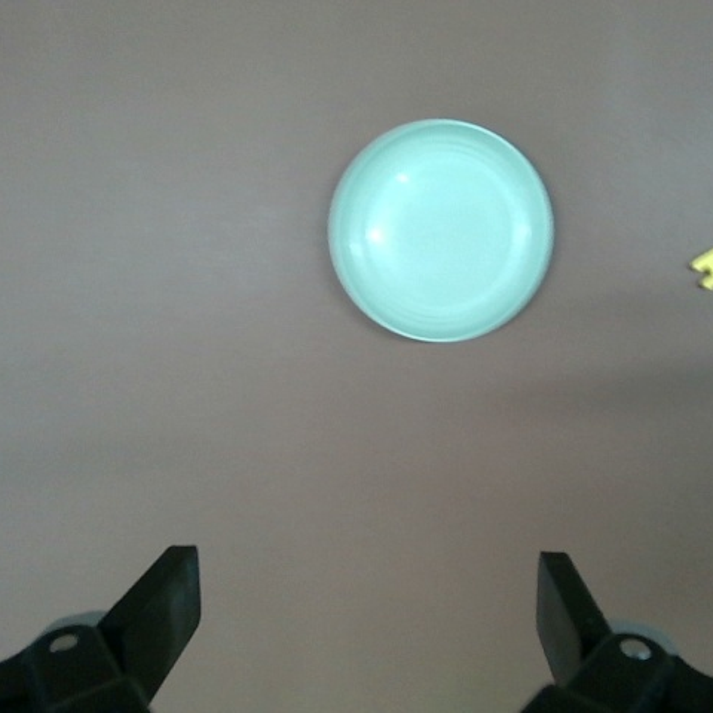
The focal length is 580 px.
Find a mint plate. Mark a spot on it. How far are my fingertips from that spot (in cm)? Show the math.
Where the fingertips would meet: pixel (369, 580), depth: about 16.4 cm
Mint plate: pixel (441, 229), depth: about 54.8 cm
Ahead = object depth - fingertip depth = 54.8 - 16.4 = 38.4 cm
Right of the fingertips: about 4.5 cm
Down from the fingertips: about -18.9 cm
Distance = sqrt(ahead^2 + right^2 + down^2) = sqrt(38.4^2 + 4.5^2 + (-18.9)^2) = 43.0 cm
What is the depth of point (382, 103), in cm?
53.7
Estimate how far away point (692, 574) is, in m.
0.60
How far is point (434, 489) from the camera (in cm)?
59.7
